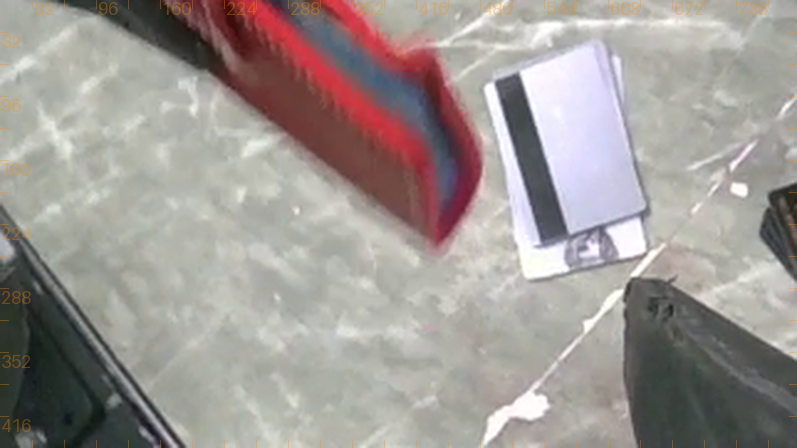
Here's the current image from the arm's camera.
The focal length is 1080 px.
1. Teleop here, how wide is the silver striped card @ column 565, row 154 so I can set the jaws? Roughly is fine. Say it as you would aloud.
Two inches.
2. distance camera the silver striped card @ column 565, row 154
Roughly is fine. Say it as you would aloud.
Nineteen inches.
